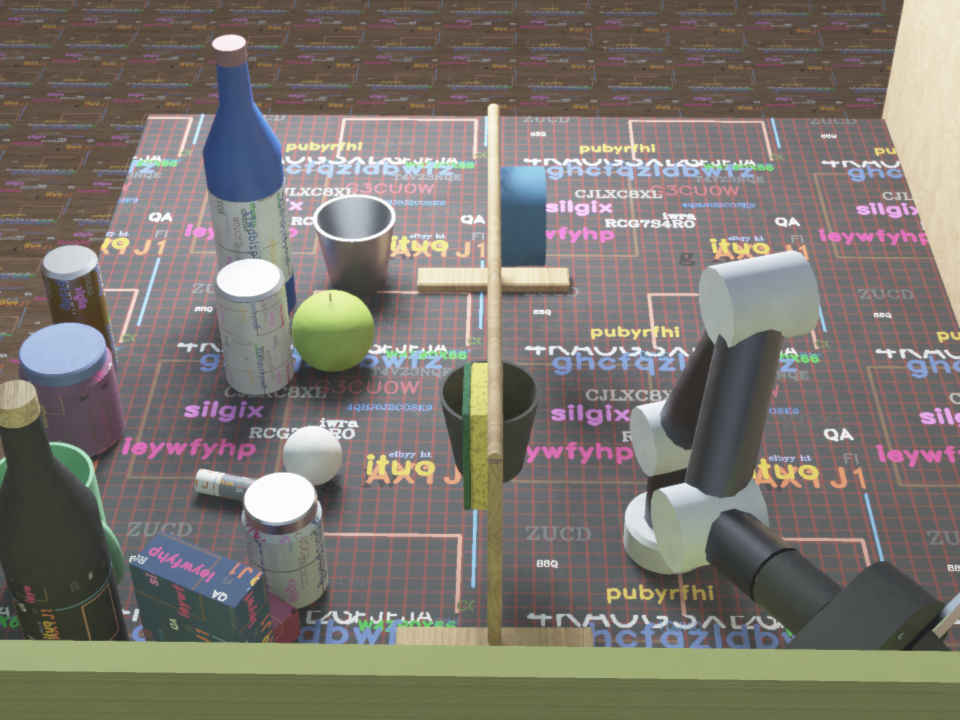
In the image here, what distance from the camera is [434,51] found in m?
3.571

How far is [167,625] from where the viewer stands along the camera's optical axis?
110.6cm

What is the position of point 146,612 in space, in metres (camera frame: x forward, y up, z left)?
(1.110, -0.184, 0.243)

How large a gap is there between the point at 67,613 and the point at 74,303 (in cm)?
40.4

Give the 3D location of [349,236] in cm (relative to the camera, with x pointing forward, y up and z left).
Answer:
(162.8, 13.2, 13.9)

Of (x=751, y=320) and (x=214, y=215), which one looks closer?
(x=751, y=320)

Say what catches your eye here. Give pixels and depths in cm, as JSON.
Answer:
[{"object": "ball", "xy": [312, 454], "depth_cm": 135.3}]

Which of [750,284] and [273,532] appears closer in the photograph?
[750,284]

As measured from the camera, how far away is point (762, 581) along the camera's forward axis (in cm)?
97.5

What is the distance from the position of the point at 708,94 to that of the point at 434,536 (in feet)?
7.461

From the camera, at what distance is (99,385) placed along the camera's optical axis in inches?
54.11

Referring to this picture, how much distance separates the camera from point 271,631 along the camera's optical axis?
111.3cm

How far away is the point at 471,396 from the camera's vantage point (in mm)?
1189

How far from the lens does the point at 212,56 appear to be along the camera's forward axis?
11.667ft

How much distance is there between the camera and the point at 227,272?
1434 millimetres

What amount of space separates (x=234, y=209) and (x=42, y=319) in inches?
56.39

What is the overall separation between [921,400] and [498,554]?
0.530 meters

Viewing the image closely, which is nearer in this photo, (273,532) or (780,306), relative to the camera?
(780,306)
